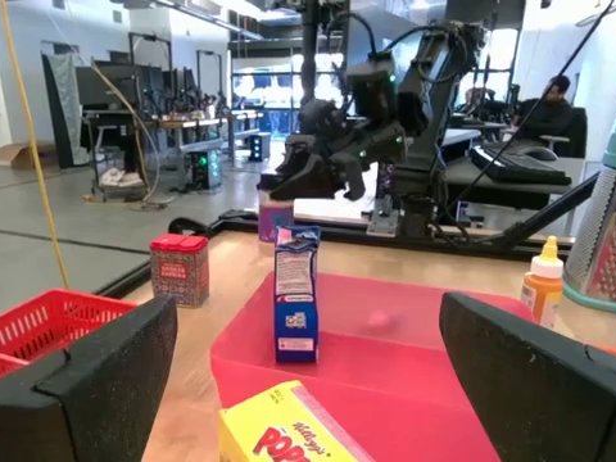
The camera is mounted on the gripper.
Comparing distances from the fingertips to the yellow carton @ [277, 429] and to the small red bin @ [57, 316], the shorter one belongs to the yellow carton.
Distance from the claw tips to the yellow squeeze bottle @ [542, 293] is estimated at 40.8 cm.
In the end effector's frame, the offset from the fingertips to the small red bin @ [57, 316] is 22.7 cm to the left, 16.7 cm down and 27.2 cm forward.
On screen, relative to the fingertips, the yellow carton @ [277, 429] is lower.
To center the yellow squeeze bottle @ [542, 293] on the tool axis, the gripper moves 26.6 cm to the right and 14.2 cm down.
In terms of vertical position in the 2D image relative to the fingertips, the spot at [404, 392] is further down.
